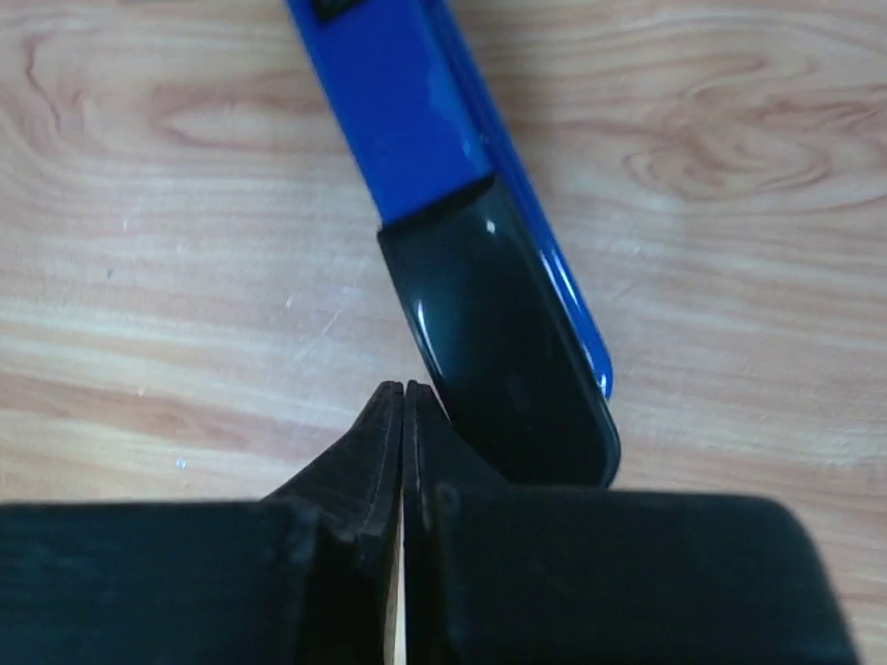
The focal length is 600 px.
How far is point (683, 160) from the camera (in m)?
0.145
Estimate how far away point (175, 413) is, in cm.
19.0
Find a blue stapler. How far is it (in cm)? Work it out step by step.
Position in the image: (496, 311)
Edges: (388, 266), (539, 205)
Size in the image = √((539 - 388)² + (266 - 205)²) = 163 px
Actual size ≈ 3.2 cm
Depth = focal length · actual size / size in the image = 600 · 3.2 / 163 = 11.8 cm
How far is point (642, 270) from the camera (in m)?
0.153
